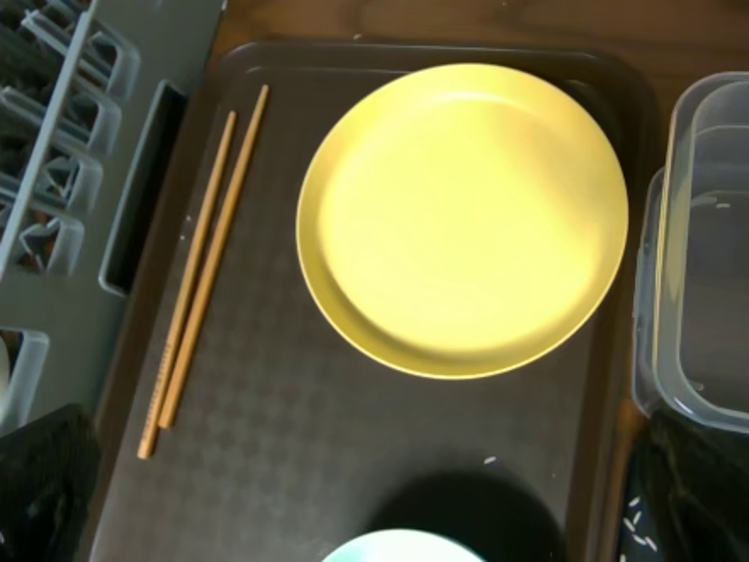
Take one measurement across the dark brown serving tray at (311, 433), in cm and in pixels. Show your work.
Physical size ≈ 30.7 cm
Edges: (133, 297), (628, 317)
Size in pixels = √((628 − 133)² + (317 − 297)²) = 495 px
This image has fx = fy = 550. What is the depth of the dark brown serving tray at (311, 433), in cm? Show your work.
Distance = focal length × physical size ÷ size in pixels = 550 × 30.7 ÷ 495 = 34.1 cm
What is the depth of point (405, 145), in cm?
34.8
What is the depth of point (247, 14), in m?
0.419
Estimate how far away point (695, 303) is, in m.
0.277
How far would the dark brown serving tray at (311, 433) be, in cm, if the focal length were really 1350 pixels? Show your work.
Distance = focal length × physical size ÷ size in pixels = 1350 × 30.7 ÷ 495 = 83.7 cm
